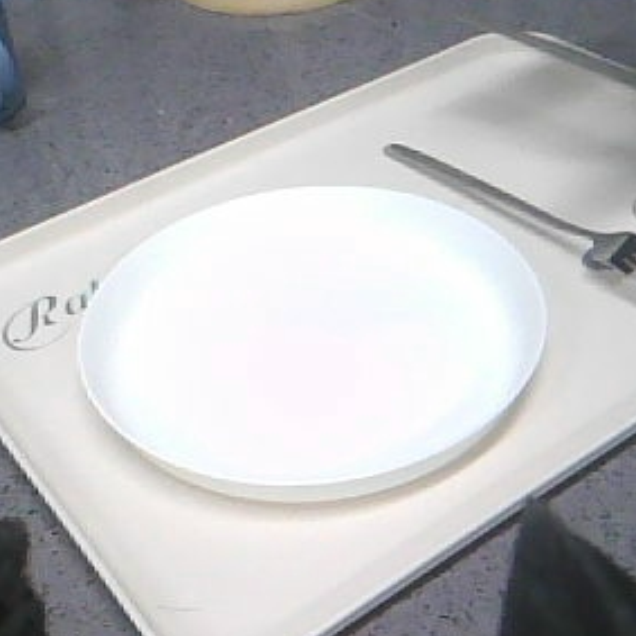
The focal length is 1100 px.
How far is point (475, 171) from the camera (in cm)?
54.2
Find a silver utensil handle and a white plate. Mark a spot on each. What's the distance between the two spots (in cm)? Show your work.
Silver utensil handle: at (401, 151), depth ≈ 56.0 cm
White plate: at (300, 342), depth ≈ 44.9 cm
Gap in the image plane ≈ 11.1 cm
Depth gap = 56.0 - 44.9 = 11.1 cm
Distance = √(gap in the image plane² + depth gap²) = √(11.1² + 11.1²) = 15.7 cm
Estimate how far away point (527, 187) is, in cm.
52.5
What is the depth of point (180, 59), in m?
0.676
